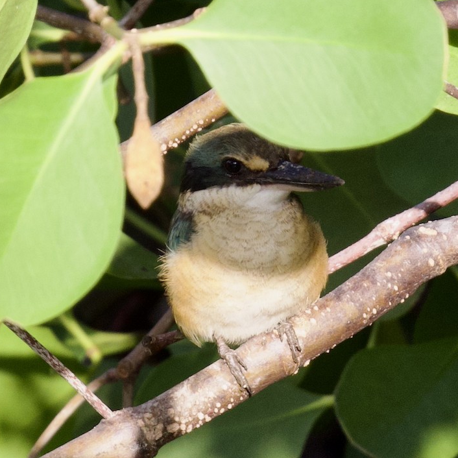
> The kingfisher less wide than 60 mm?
No
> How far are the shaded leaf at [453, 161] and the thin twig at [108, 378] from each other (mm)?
About 184 mm
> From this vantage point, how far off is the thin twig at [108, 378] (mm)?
About 539 mm
